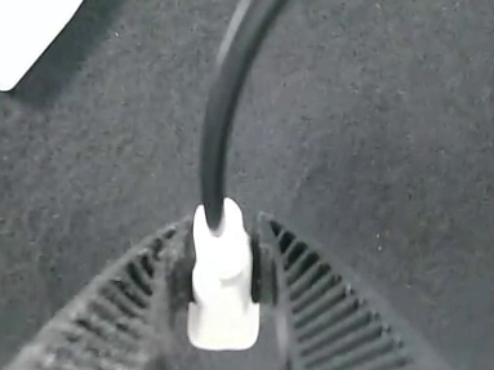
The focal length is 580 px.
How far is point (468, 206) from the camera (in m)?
0.181
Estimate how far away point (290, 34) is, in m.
0.190
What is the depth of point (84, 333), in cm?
9.4
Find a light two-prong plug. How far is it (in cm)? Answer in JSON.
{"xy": [217, 297], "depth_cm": 12.2}
